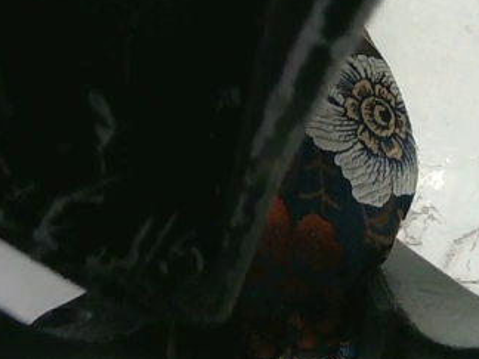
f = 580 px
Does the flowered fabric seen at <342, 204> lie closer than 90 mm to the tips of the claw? Yes
